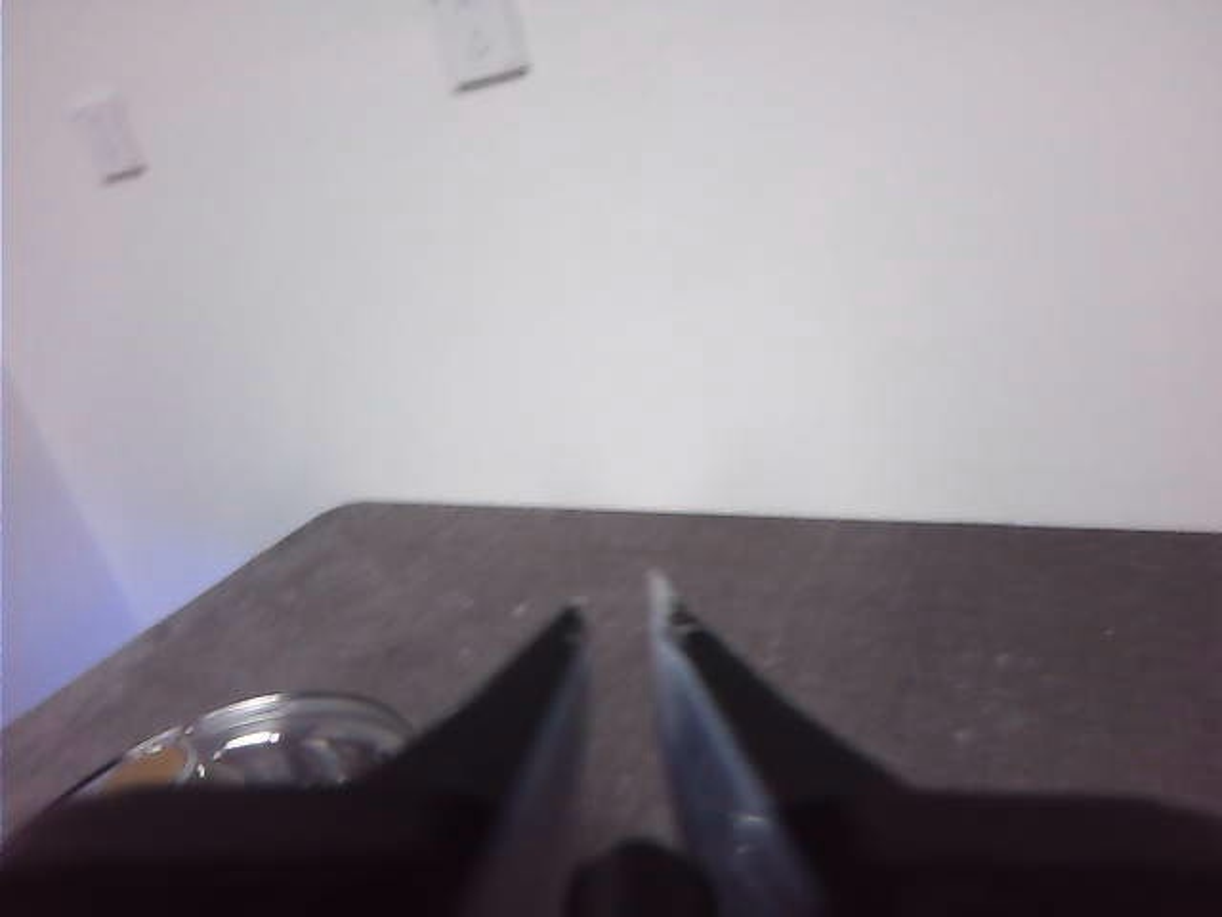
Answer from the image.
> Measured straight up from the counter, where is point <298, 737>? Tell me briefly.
Its height is 12.0 cm.
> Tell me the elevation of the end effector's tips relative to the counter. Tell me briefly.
The tips are 34.6 cm up.
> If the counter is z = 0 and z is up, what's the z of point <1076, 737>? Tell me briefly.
It's 0.0 cm up.
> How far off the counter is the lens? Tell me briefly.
The camera is at 42.1 cm.
